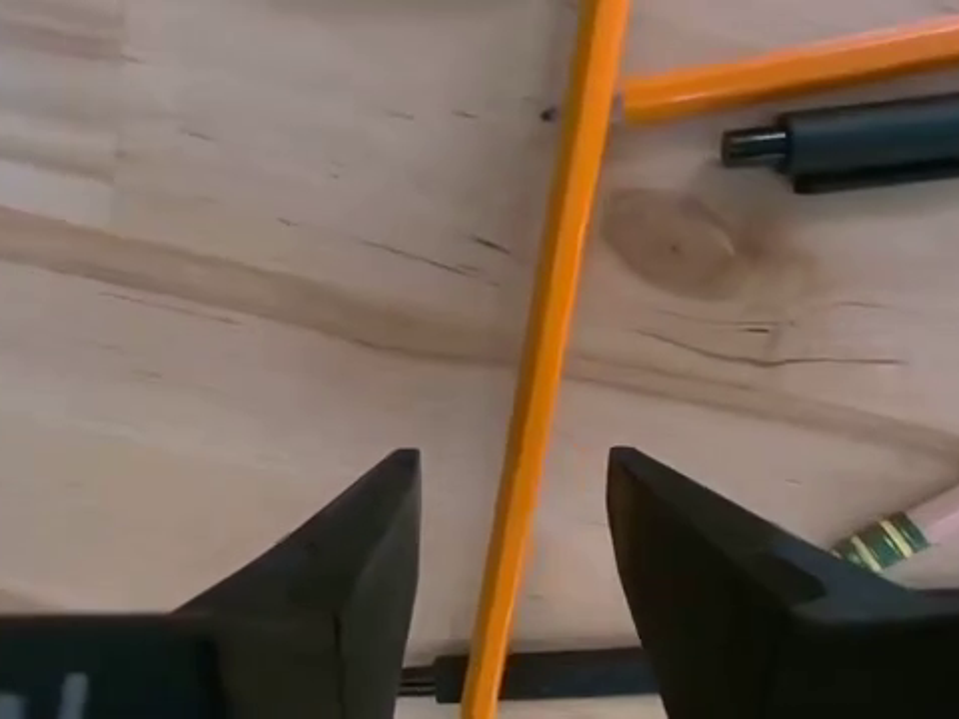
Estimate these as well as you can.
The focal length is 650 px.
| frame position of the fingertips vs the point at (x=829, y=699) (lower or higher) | higher |
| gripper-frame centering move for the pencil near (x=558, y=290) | right: 0.6 cm; up: 2.7 cm |
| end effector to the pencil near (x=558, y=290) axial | 1.6 cm |
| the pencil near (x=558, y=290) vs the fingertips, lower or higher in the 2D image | higher |
